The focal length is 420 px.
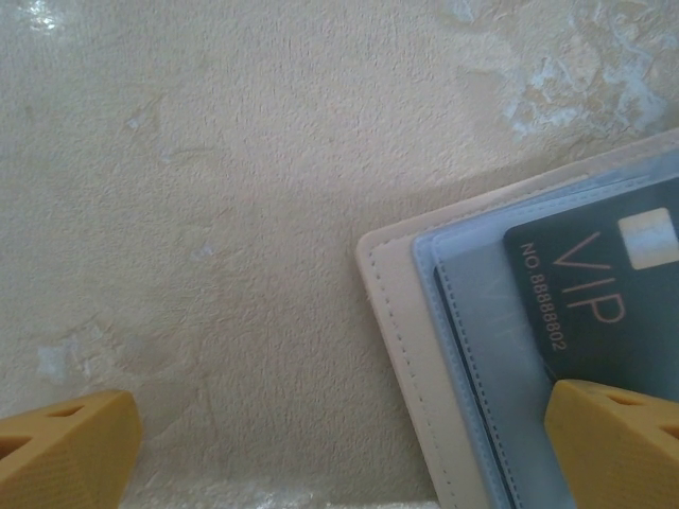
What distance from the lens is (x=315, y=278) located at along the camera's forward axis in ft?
0.33

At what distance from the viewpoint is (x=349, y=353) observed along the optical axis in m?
0.10

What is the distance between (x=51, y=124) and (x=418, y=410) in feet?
0.38

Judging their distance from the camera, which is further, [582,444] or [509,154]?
[509,154]

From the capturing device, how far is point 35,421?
7.6 cm

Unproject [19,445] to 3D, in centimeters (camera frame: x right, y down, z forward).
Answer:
(-5.5, 3.4, 7.1)

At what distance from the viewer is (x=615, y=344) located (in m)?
0.09

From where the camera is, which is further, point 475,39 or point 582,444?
point 475,39

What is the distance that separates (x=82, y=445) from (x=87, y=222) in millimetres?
51

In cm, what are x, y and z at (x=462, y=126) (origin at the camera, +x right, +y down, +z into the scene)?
(3.2, -3.1, 10.3)

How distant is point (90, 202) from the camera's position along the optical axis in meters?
0.10

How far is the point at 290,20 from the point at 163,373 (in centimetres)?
9.2

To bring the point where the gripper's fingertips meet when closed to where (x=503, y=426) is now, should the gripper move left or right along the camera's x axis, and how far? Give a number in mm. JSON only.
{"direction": "right", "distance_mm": 39}

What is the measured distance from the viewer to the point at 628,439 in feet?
0.22

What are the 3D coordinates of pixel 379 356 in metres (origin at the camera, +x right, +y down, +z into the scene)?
(0.011, 0.026, 0.102)

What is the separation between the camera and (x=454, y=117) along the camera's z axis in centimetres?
10.3

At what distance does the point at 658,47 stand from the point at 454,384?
10.0 cm

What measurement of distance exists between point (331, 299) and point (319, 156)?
0.04 metres

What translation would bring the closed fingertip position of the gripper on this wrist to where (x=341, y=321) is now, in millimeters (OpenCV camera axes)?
(1, -17, 8)

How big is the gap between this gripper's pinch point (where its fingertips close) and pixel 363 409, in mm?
11

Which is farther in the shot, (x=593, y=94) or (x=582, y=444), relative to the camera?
(x=593, y=94)

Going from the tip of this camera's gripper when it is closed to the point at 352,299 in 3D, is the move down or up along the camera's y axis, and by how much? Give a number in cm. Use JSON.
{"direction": "up", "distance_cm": 2.3}

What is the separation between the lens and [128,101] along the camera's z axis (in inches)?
3.97

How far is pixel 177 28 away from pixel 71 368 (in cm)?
8.8

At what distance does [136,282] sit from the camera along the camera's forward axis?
100 millimetres
